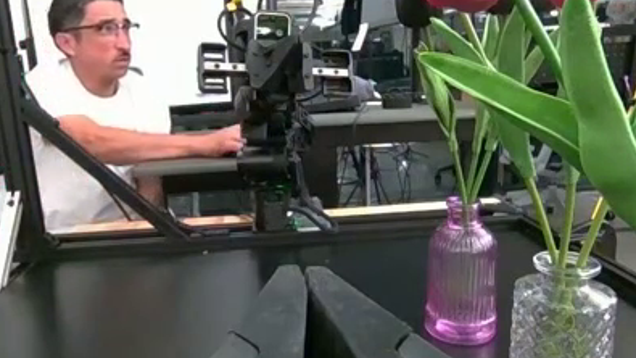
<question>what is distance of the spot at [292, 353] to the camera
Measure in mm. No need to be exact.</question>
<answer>68</answer>
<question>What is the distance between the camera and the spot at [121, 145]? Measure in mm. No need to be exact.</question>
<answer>1066</answer>
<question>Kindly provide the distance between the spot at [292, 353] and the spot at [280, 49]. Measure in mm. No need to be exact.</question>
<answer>516</answer>
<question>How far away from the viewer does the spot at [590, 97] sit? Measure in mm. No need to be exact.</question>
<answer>237</answer>
